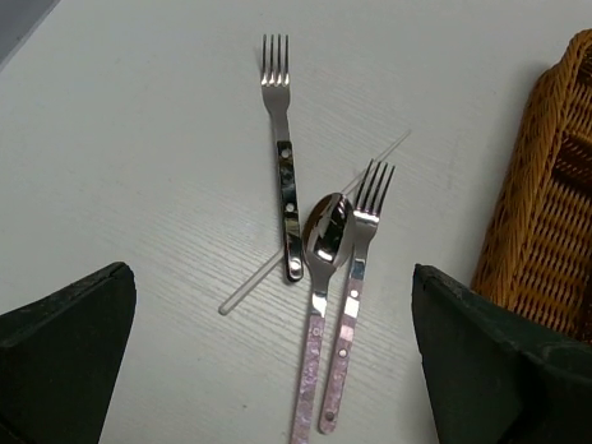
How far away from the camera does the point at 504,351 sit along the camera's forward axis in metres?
0.084

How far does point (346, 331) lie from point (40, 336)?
1.016 ft

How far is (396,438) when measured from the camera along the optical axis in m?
0.373

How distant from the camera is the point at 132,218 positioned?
1.247 ft

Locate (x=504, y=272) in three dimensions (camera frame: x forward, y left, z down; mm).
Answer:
(371, -154, 37)

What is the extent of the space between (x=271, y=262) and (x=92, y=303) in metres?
0.275

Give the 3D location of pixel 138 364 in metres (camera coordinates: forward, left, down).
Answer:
(0.352, 0.111, 0.100)

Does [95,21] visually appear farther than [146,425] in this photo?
Yes

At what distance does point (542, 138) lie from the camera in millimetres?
413

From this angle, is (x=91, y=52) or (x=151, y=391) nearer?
(x=151, y=391)

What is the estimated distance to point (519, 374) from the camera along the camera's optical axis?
0.079 meters

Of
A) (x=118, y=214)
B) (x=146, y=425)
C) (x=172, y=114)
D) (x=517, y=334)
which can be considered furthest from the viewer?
(x=172, y=114)

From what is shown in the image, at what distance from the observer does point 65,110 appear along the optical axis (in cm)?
39.4

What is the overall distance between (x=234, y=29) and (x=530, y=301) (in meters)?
0.347

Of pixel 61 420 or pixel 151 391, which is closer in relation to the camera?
pixel 61 420

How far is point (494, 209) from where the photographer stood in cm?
44.7

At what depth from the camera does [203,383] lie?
357 millimetres

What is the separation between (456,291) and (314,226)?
0.908 ft

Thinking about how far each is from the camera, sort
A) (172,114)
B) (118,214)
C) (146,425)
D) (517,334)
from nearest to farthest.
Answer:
(517,334), (146,425), (118,214), (172,114)

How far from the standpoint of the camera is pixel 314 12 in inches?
18.46

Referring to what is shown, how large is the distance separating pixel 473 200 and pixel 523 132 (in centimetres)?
8.6

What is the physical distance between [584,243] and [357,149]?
220 millimetres

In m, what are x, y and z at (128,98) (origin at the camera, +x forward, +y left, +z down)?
(0.408, 0.138, -0.101)
